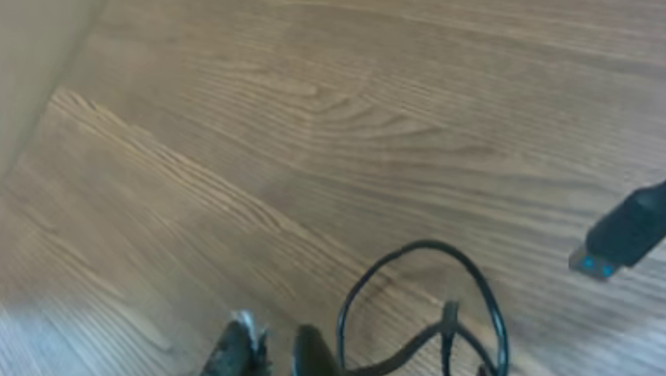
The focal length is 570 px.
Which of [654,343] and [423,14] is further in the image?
[423,14]

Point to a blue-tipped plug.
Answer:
(625, 239)

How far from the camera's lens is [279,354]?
0.477m

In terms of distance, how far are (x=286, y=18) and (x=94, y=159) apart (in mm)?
312

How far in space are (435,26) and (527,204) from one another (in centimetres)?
18.3

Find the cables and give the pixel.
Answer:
(449, 329)

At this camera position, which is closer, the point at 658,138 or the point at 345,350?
the point at 658,138

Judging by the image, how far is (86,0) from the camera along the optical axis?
807mm

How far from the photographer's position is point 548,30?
447mm

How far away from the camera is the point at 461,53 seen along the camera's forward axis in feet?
1.572

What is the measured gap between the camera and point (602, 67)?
41.8 centimetres

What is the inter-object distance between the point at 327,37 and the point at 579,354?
1.171ft

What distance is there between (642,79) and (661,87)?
0.044 feet

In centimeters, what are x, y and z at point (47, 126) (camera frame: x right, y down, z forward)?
(-42.0, -9.0, 79.3)

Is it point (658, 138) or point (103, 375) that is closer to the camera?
point (658, 138)

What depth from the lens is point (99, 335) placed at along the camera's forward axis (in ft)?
1.947

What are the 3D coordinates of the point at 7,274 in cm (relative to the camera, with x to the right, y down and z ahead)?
(-43.0, 11.5, 72.0)

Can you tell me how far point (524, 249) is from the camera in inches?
15.98

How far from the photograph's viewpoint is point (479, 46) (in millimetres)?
474
